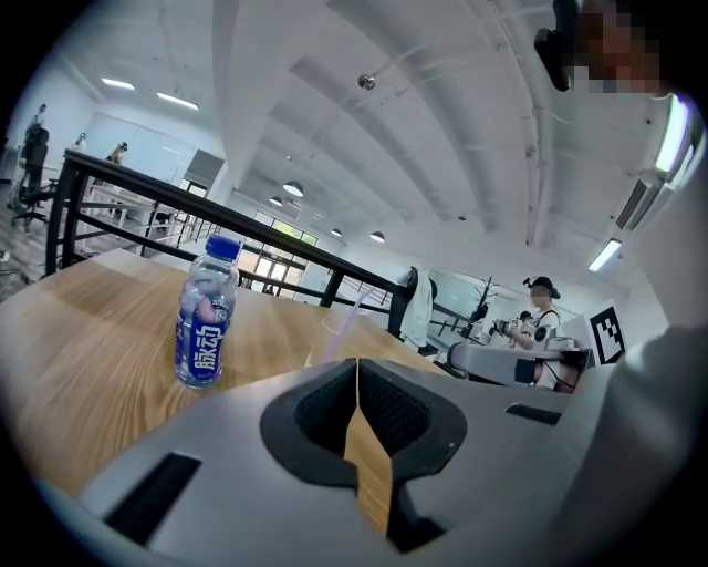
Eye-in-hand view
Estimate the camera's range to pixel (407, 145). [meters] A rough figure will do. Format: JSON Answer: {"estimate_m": 2.8}
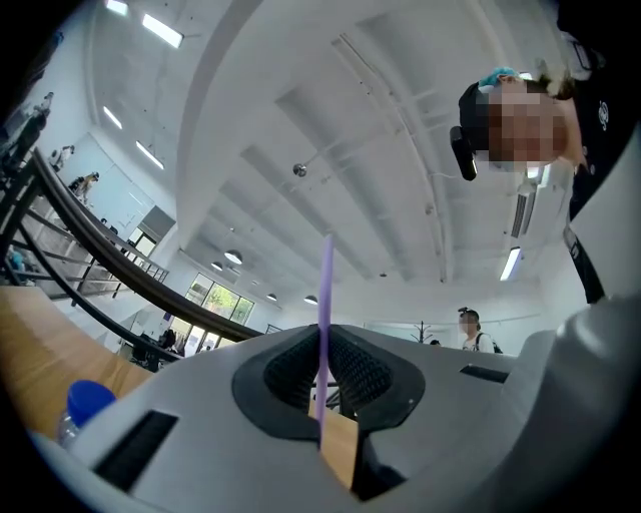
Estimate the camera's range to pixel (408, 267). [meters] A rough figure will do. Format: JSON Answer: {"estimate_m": 4.3}
